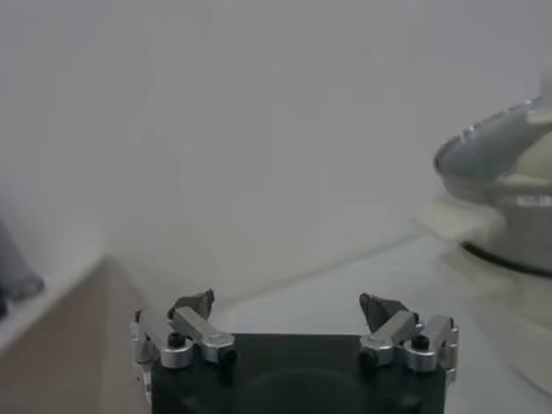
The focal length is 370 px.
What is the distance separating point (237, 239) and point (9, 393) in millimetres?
677

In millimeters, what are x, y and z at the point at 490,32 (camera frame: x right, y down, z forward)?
(356, -289, 611)

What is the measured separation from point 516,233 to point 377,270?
0.394 metres

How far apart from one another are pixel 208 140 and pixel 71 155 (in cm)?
27.2

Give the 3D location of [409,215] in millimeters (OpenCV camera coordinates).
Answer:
(254, 16, 704)

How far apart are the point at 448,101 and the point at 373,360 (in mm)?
623

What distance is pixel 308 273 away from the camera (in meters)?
0.740

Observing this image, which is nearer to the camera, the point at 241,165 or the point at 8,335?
the point at 8,335

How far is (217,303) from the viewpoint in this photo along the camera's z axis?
0.771 meters

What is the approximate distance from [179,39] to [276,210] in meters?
0.353

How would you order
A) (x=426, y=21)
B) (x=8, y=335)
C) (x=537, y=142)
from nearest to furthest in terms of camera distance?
1. (x=537, y=142)
2. (x=8, y=335)
3. (x=426, y=21)

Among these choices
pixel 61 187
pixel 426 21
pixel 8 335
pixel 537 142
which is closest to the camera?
pixel 537 142

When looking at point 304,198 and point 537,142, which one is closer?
point 537,142

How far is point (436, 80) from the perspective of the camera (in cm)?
64.6

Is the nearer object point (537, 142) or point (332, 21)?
point (537, 142)

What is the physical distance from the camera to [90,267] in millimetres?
698

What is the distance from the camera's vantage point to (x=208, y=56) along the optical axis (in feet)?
2.152

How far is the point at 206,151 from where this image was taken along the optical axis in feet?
2.281

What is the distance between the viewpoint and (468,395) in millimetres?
372

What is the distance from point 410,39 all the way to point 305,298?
48.6 cm

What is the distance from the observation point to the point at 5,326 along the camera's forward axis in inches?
20.37

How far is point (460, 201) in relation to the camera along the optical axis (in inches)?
12.22

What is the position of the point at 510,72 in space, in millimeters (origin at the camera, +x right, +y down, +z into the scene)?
(396, -226, 621)
